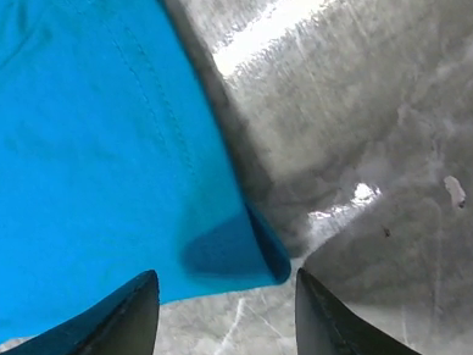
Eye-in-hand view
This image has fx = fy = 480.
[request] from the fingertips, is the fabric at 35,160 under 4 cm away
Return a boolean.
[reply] False
